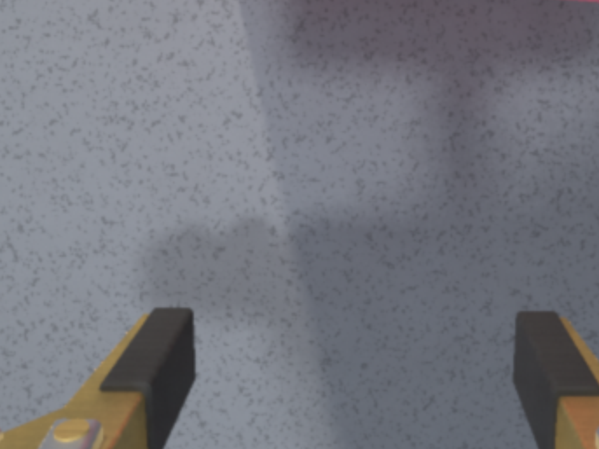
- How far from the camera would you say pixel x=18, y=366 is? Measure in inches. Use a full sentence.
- The distance between the lens and pixel x=18, y=366 is 9.9 in.
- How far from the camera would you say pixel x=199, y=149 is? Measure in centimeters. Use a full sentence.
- Pixel x=199, y=149 appears at a camera distance of 22.3 cm.
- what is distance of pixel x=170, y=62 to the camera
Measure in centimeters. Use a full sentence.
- The z-distance from the camera to pixel x=170, y=62 is 21.6 cm.
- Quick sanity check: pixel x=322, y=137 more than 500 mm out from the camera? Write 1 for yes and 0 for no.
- 0
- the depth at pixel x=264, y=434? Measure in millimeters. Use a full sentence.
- The range from the camera to pixel x=264, y=434 is 250 mm.
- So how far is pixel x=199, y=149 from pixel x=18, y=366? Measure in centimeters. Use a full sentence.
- Measured point to point, pixel x=199, y=149 and pixel x=18, y=366 are 9.6 cm apart.
